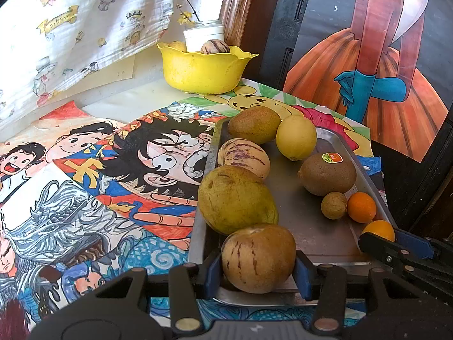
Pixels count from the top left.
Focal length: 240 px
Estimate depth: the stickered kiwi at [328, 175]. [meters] 0.233 meters.
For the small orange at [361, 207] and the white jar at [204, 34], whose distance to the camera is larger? The white jar.
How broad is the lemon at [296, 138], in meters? 0.052 meters.
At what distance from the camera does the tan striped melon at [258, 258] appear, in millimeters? 118 millimeters.
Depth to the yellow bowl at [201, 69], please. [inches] 15.2 inches.
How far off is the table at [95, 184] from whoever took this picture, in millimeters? 196 millimeters.
